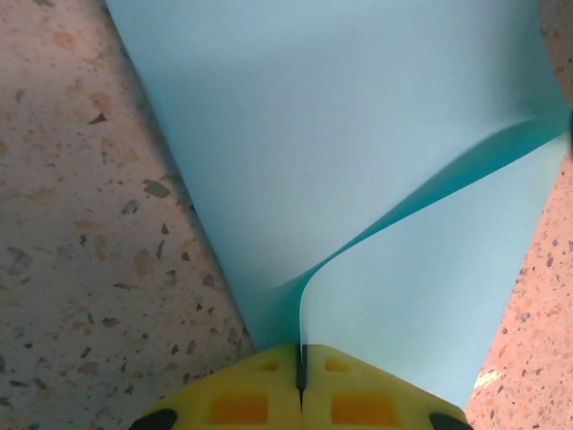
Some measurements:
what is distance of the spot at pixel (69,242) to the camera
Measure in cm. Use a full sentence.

The camera sees the spot at pixel (69,242) at a depth of 7.5 centimeters.

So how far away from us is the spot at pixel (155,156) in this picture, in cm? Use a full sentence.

From where the picture was taken, the spot at pixel (155,156) is about 7.8 centimeters away.

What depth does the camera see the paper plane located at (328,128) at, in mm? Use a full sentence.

The depth of the paper plane located at (328,128) is 88 millimeters.

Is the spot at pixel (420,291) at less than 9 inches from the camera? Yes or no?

Yes.

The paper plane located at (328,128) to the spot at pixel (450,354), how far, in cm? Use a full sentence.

The distance from the paper plane located at (328,128) to the spot at pixel (450,354) is 7.2 centimeters.

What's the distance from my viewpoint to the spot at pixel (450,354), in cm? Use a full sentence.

From the viewpoint of this photo, the spot at pixel (450,354) is 11.0 centimeters away.

